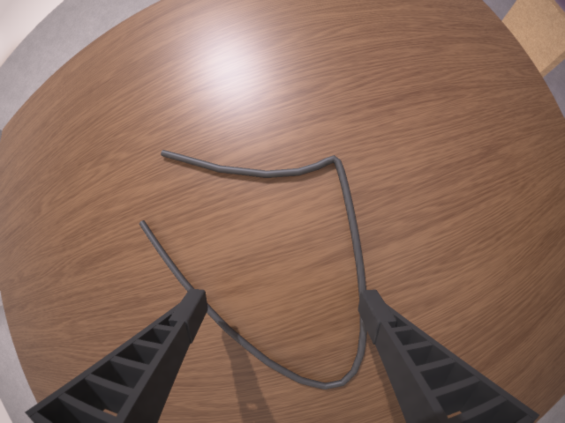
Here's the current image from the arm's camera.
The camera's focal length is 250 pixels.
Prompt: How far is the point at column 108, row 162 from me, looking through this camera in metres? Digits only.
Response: 0.171

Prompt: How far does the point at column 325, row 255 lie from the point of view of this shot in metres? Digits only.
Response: 0.146

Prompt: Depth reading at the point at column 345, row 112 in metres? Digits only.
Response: 0.157

